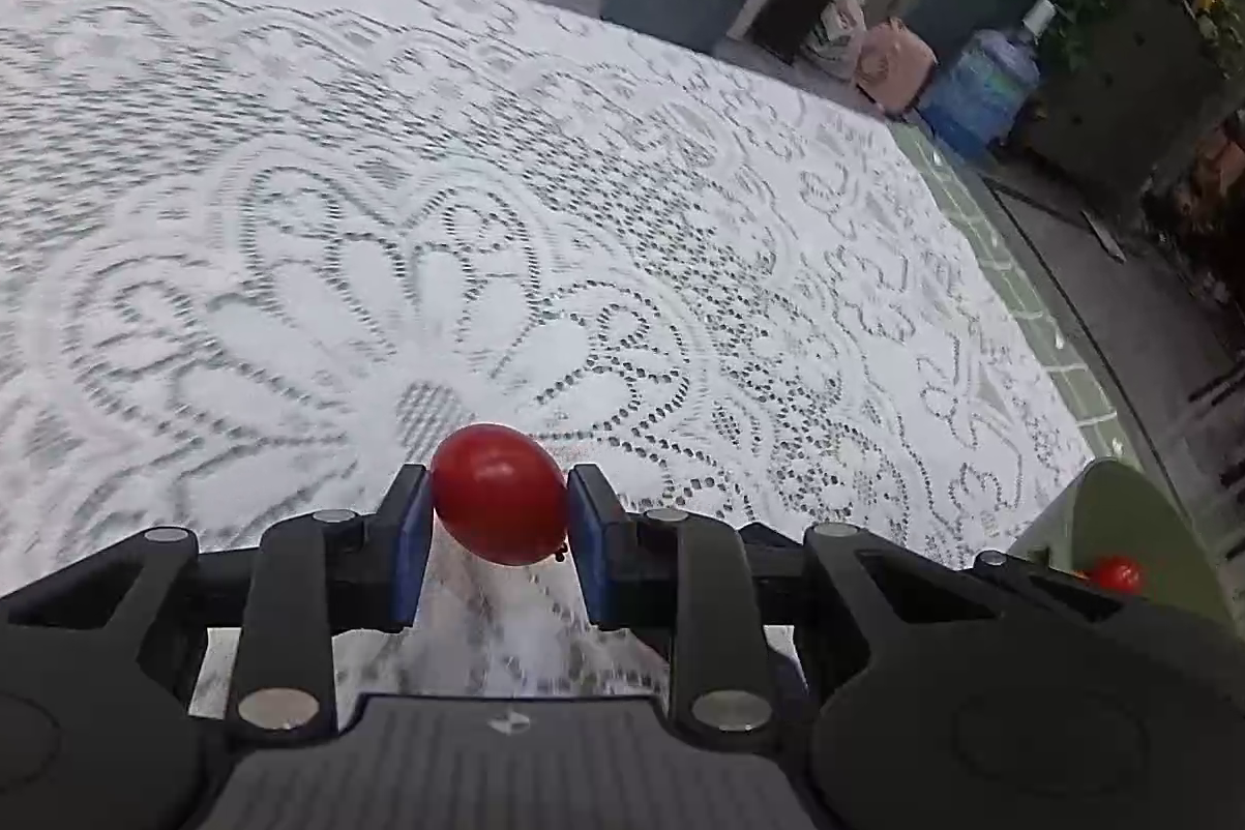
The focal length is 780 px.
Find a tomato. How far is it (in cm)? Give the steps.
Location: (501, 490)
Edge pixels: (495, 425), (501, 563)
Apparent span = √((501 - 495)² + (563 - 425)²) = 138 px
Physical span ≈ 2.9 cm
Depth = focal length · physical span / apparent span = 780 · 2.9 / 138 = 16.4 cm
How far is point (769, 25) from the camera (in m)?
1.797
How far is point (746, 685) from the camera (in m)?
0.064
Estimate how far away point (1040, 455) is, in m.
0.368
